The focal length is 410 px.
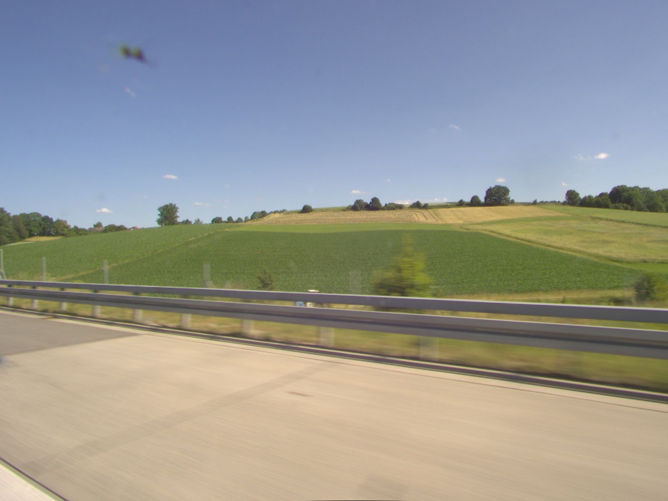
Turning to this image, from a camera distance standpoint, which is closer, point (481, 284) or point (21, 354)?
point (21, 354)

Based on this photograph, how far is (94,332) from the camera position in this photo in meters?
9.24

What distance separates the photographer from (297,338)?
804cm

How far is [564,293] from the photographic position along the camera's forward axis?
6312 centimetres

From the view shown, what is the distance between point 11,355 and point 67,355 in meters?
0.98

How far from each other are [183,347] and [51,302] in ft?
34.3

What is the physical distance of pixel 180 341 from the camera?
8125mm

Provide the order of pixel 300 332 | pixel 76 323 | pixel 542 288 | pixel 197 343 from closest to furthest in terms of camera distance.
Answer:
1. pixel 197 343
2. pixel 300 332
3. pixel 76 323
4. pixel 542 288

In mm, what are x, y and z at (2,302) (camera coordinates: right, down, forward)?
(-12236, 1861, 15807)

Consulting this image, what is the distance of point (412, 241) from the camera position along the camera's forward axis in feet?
43.4

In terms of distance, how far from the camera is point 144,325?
33.6 feet

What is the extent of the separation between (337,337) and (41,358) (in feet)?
16.1

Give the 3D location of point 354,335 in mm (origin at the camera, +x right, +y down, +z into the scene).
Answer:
(427, 1656, 8281)

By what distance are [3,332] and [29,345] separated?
91.4 inches

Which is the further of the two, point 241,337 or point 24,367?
point 241,337

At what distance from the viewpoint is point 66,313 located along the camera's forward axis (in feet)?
41.3

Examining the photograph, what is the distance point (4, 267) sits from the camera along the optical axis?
22.1 metres

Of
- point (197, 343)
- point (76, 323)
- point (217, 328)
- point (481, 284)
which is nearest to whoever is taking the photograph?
point (197, 343)

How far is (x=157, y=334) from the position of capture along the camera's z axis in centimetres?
900

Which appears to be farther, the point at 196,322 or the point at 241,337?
the point at 196,322

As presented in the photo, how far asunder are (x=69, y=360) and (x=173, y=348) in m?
1.52

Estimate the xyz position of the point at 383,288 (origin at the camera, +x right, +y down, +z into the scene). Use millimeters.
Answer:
(1594, 1173, 13102)

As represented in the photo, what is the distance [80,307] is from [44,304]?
1.81 metres
